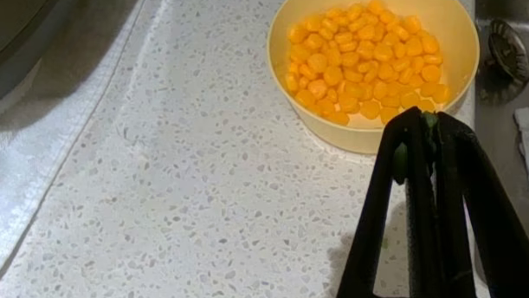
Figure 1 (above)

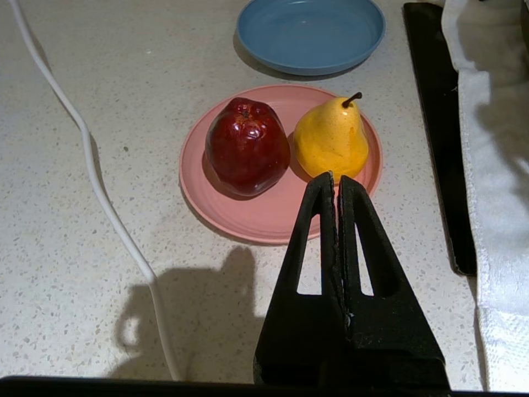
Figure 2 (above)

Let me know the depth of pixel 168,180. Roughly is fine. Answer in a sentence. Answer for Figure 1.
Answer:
Measured from the camera, pixel 168,180 is 372 millimetres away.
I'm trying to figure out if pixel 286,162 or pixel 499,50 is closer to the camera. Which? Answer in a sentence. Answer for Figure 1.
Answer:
Of pixel 286,162 and pixel 499,50, the camera is closer to pixel 286,162.
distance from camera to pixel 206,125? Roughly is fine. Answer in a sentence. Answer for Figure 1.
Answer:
The z-distance from the camera to pixel 206,125 is 386 millimetres.
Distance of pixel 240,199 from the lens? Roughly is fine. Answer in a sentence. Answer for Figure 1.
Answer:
The z-distance from the camera to pixel 240,199 is 356 millimetres.
